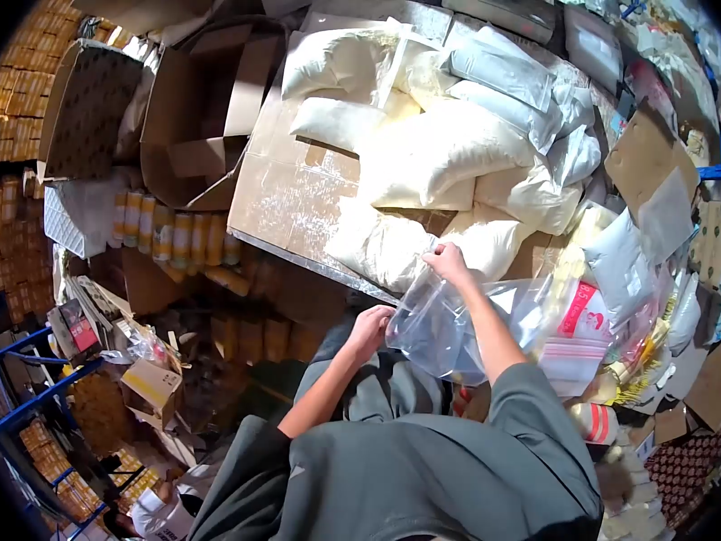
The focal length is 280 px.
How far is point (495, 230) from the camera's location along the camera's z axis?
1.926 feet

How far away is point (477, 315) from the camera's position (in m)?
0.444

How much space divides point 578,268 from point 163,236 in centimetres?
136.8

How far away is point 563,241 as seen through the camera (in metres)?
0.628

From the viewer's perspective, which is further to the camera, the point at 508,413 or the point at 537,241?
the point at 537,241

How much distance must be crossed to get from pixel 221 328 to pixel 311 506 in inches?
53.91

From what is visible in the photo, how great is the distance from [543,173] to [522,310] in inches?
14.90

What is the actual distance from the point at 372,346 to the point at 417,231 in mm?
257

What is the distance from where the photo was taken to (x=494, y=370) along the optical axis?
1.259 feet

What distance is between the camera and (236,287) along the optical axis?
125.6 cm

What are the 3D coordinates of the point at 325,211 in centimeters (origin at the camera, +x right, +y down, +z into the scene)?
(-9.5, -15.8, 73.0)

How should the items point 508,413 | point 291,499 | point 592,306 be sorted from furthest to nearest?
point 592,306, point 508,413, point 291,499

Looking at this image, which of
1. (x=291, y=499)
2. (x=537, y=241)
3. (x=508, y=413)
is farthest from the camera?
(x=537, y=241)

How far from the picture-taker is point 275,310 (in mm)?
1609

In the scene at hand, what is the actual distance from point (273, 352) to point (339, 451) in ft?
4.587

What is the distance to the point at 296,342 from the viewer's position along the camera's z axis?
1660mm

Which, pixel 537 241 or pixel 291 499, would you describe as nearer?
pixel 291 499

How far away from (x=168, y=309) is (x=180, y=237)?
0.570 meters

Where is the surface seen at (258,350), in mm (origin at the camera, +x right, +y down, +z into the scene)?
(-590, 461, 1478)

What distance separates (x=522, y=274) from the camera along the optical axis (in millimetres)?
673

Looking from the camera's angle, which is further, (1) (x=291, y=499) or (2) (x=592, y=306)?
(2) (x=592, y=306)

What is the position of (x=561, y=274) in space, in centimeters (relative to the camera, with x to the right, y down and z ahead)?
(54.0, 1.2, 60.5)

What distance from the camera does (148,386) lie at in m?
0.859
